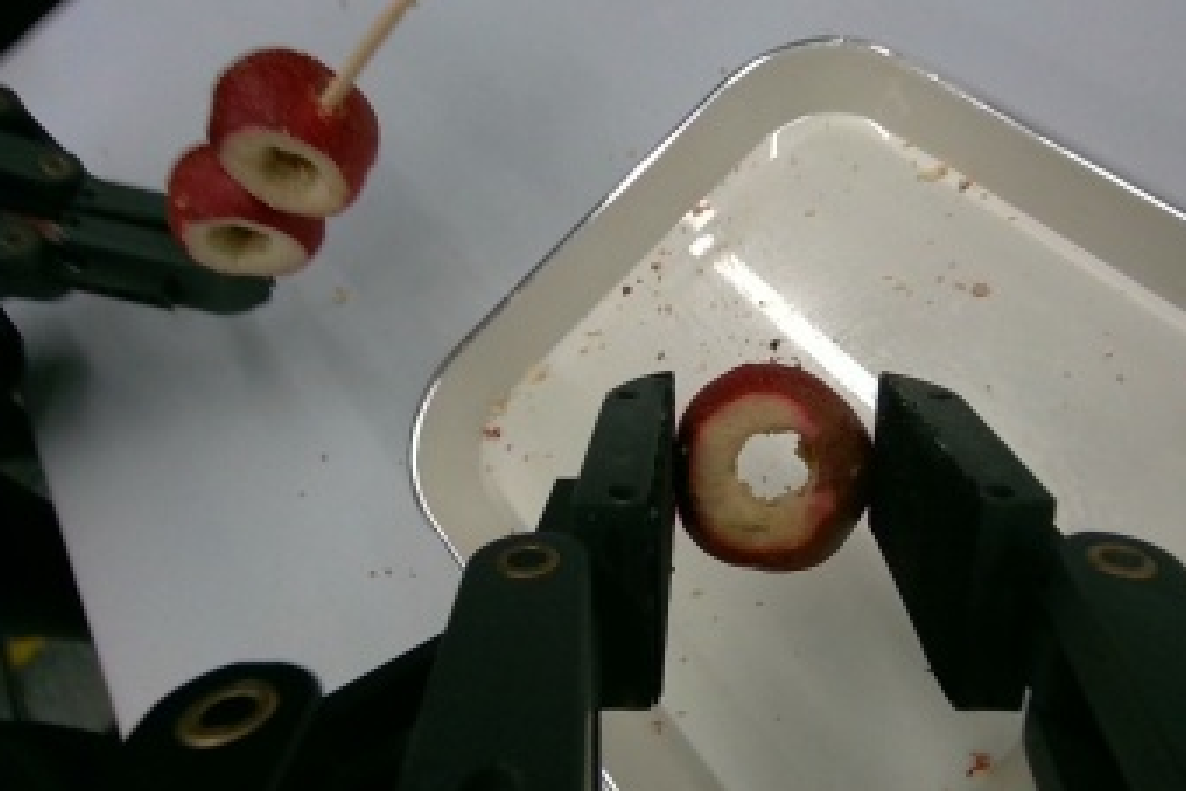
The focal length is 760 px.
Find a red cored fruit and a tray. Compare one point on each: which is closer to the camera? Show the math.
Red cored fruit: pixel (778, 533), depth ≈ 8.5 cm
Tray: pixel (851, 232), depth ≈ 17.8 cm
Depths: 8.5 < 17.8
Closer: red cored fruit
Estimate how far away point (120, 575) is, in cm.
22.0
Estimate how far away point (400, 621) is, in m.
0.185
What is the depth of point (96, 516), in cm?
23.2
